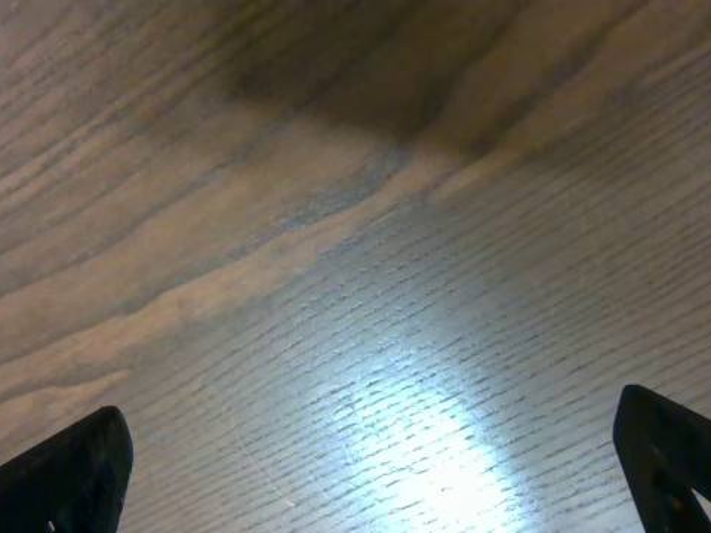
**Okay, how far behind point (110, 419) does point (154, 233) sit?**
92 millimeters

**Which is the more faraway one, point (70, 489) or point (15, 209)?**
point (15, 209)

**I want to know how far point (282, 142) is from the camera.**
169 millimeters

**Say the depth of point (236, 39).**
164 millimeters

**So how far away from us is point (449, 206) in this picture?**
168 millimeters

